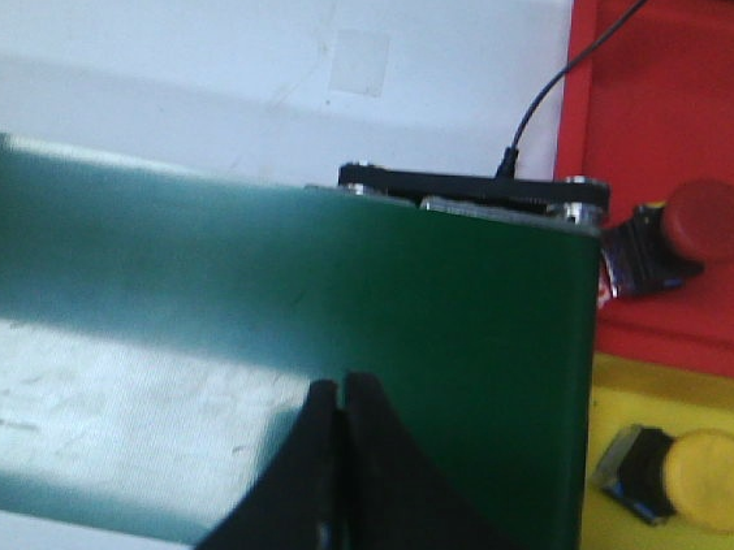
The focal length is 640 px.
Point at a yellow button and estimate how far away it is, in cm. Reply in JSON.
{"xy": [711, 470], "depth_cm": 23.9}
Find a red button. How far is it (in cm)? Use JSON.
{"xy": [711, 222], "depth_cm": 26.3}
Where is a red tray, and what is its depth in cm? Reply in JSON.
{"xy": [661, 109], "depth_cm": 36.4}
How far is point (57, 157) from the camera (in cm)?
27.0
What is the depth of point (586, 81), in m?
0.334
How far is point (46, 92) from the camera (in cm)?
35.8
